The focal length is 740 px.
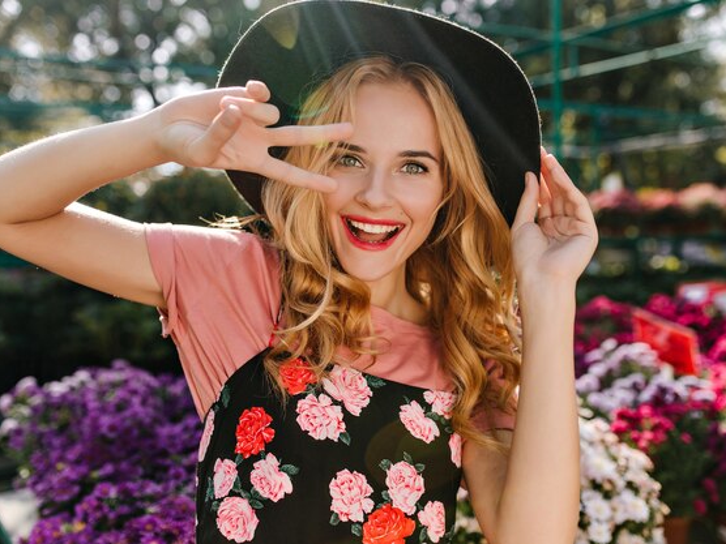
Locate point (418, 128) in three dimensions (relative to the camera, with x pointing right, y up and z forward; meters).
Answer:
(0.12, 0.31, 1.58)

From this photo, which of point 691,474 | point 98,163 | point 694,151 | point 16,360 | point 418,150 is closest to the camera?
point 98,163

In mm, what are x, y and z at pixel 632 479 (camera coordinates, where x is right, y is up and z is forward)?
(739, -569, 2034)

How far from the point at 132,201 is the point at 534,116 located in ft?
12.4

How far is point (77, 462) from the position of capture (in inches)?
99.3

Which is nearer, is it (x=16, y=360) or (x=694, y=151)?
(x=16, y=360)

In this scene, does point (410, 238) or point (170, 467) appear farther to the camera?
point (170, 467)

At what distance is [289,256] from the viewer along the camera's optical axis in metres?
1.62

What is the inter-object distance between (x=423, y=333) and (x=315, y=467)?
452mm

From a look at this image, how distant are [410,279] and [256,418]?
0.62 m

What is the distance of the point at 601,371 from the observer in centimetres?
276

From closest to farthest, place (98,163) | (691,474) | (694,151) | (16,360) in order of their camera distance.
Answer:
(98,163) < (691,474) < (16,360) < (694,151)

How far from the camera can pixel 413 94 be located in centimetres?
159

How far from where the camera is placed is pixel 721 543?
2.41 meters

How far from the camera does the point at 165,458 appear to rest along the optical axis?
2511 mm

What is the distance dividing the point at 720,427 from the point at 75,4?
20506mm

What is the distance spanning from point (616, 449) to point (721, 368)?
3.46 ft

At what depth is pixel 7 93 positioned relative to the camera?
784 inches

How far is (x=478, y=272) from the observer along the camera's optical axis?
5.96 feet

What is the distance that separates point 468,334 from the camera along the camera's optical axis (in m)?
1.77

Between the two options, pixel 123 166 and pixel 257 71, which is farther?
pixel 257 71

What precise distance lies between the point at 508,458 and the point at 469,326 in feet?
1.17

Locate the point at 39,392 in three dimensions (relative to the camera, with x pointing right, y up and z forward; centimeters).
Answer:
(-128, -48, 294)
